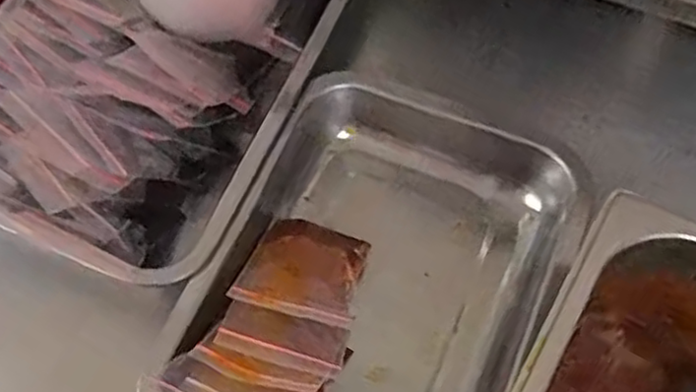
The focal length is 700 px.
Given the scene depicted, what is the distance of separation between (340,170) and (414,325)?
0.114 metres

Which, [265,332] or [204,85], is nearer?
[265,332]

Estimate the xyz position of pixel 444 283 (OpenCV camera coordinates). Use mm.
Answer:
(59, 55, 433)

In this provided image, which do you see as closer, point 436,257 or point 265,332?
point 265,332

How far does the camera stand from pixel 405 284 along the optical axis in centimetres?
43.4

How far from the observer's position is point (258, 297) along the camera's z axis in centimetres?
37.4

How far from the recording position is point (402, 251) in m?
0.445

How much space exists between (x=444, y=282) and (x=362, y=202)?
74mm

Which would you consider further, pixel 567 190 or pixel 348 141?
pixel 348 141

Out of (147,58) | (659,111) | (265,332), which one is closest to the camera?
(265,332)

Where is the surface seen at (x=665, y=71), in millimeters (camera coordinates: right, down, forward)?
(255, -97, 595)

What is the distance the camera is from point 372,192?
462 mm

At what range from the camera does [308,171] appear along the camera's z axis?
0.454 metres

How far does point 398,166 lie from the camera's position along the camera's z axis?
1.540 feet

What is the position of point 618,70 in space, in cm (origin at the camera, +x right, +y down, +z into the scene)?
(22.4, -10.2, 61.3)

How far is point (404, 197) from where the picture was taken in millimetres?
463

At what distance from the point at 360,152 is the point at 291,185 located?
0.053 metres

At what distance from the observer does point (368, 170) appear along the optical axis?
46.7cm

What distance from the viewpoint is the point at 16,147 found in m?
0.385

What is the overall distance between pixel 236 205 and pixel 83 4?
182 mm

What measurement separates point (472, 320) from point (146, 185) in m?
0.211

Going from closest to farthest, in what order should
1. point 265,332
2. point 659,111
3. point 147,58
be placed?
point 265,332 → point 147,58 → point 659,111
